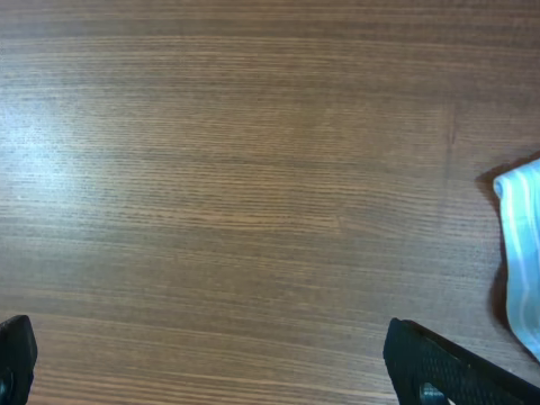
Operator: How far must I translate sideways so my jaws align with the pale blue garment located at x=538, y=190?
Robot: 223 millimeters to the right.
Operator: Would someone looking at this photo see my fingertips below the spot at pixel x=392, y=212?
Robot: Yes.
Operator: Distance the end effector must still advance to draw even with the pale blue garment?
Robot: 163 millimeters.
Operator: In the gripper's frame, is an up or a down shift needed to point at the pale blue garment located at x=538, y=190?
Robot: Down.
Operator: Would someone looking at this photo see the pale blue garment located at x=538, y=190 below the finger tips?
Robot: No.
